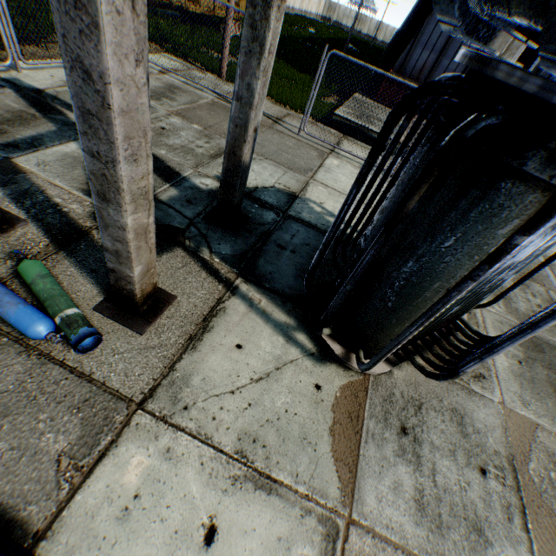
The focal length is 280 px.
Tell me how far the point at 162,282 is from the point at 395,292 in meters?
2.71

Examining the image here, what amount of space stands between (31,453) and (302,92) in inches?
565

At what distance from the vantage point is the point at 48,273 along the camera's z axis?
294 centimetres

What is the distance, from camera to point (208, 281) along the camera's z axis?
146 inches

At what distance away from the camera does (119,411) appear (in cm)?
247

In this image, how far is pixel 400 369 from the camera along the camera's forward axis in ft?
12.0

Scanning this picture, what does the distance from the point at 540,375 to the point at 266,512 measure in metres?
4.68

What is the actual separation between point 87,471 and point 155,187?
4076mm

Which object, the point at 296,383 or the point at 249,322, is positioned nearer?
the point at 296,383

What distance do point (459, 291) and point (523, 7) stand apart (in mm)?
1495

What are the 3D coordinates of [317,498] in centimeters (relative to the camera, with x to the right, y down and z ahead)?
(35, 194, 245)

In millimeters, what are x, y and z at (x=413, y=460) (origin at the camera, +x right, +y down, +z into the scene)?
(1410, 1909, 2902)

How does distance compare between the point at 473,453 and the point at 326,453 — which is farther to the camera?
the point at 473,453

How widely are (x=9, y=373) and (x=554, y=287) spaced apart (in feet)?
31.9

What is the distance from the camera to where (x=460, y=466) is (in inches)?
118

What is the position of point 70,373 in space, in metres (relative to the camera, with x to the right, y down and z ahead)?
(-1.90, 0.88, 2.55)

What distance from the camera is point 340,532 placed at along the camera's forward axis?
92.0 inches

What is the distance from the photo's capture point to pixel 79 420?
2.34 metres

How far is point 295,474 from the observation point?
2.52 meters

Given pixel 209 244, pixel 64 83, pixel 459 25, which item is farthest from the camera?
pixel 64 83

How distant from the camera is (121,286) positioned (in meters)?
2.79

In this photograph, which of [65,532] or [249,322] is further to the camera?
[249,322]

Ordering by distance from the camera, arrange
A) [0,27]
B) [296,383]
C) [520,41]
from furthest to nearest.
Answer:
[0,27], [296,383], [520,41]
